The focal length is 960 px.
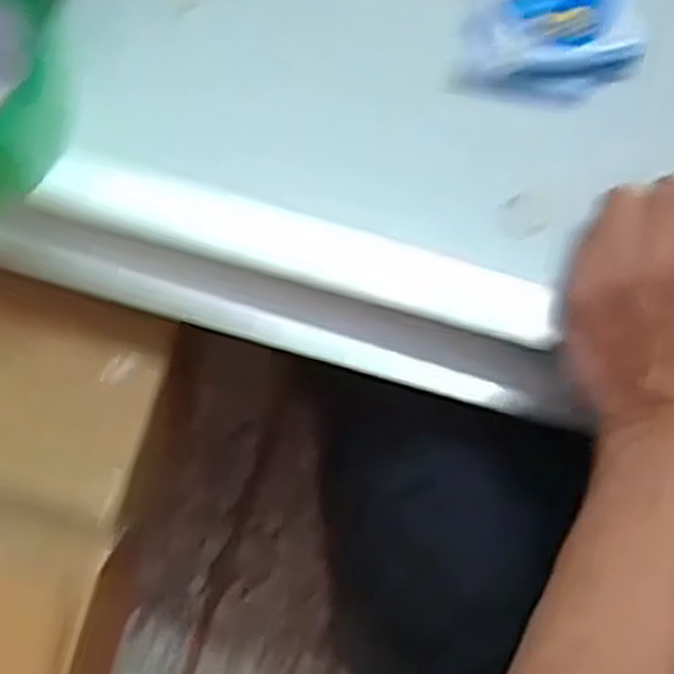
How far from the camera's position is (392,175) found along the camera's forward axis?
576mm

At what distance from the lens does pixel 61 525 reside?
0.54 meters

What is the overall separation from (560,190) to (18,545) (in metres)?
0.37

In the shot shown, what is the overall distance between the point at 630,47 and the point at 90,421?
355mm

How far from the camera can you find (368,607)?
0.53 m

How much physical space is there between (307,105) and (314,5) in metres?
0.06

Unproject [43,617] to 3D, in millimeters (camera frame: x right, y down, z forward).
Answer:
(-166, 156, 536)

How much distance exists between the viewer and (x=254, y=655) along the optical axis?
1072 mm

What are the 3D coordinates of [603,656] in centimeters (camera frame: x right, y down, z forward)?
(9.2, 11.1, 36.1)

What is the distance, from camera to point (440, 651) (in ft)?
1.75

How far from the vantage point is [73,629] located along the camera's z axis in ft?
1.77

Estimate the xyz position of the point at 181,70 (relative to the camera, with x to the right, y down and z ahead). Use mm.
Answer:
(-89, -151, 529)

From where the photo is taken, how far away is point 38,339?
1.805 feet

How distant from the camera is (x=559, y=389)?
1.678 feet

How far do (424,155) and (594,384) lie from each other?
18.9 centimetres

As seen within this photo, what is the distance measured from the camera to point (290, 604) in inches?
43.11

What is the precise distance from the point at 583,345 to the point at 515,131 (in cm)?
16.4

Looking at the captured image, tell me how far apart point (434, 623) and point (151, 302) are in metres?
0.23
